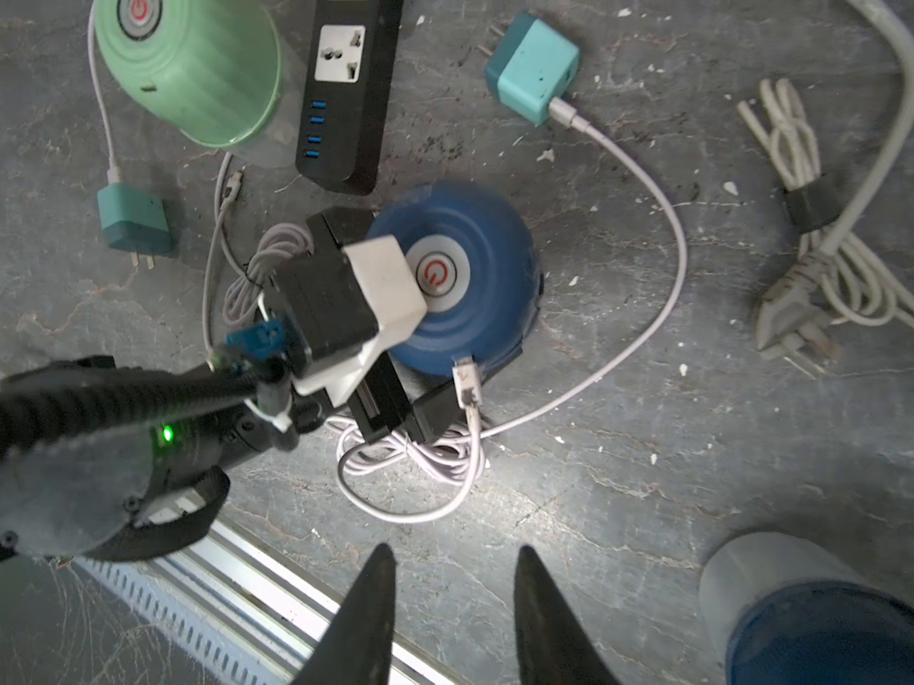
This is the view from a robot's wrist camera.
For a straight-on approach to the black power strip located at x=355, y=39, shift the end effector 7.3 cm left and 14.4 cm up.
The lateral move that lines the hand up with the teal adapter located at x=530, y=72 is 4.1 cm right.
For the fingertips to be even with the teal adapter located at x=530, y=72, the arm must advance 21.3 cm.
Only counting the approach direction, the black power strip is forward of the fingertip plane by 25.7 cm.
